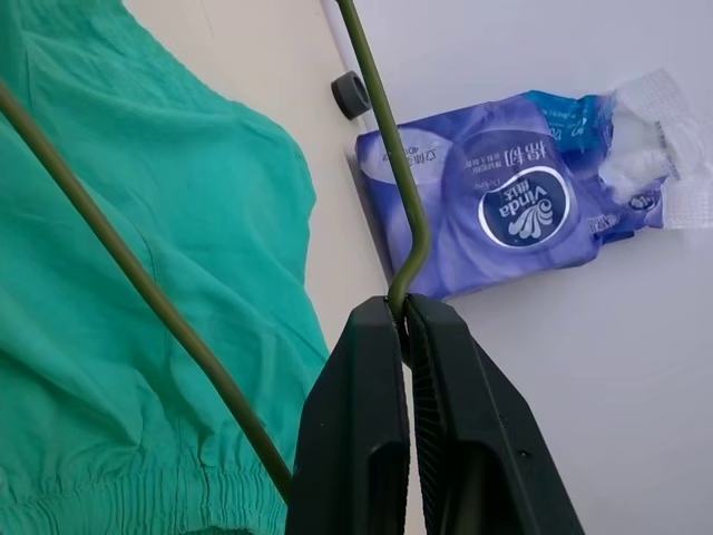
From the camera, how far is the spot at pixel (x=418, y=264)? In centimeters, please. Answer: 10.8cm
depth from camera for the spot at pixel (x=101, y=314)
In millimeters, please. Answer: 174mm
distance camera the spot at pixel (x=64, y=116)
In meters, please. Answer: 0.198m
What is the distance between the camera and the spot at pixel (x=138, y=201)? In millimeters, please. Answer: 219mm
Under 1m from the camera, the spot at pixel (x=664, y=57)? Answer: yes
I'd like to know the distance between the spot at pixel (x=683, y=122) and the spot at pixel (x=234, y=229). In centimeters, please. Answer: 61.3cm
